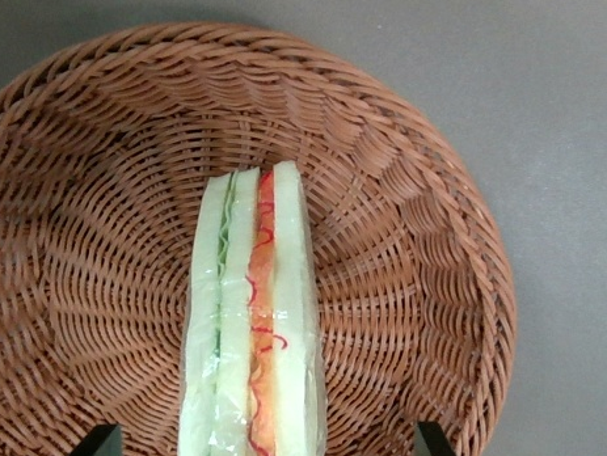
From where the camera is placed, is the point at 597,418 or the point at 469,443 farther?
the point at 597,418

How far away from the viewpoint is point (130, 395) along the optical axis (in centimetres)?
31.0

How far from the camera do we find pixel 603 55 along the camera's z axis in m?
0.248

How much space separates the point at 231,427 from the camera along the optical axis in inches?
7.50

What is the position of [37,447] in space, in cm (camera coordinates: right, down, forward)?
(-14.8, 12.3, 29.4)

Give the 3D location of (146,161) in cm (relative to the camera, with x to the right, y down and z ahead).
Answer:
(-8.2, -3.5, 27.4)

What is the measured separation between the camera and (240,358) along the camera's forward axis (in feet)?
0.657

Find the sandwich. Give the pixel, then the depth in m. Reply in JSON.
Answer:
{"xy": [251, 353], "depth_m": 0.201}

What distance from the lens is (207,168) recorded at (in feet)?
0.888

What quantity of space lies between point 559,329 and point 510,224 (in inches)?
2.77

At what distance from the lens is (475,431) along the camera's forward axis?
239 millimetres

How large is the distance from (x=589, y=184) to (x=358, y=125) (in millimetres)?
136

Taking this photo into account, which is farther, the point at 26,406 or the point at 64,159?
the point at 26,406

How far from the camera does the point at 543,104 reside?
257mm

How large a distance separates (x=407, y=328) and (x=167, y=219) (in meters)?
0.144

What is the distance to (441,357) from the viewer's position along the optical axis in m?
0.266

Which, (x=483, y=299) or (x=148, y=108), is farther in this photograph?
(x=148, y=108)

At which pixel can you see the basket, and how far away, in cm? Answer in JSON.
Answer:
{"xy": [414, 236], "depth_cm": 26.7}

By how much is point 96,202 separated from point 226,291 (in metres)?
0.114
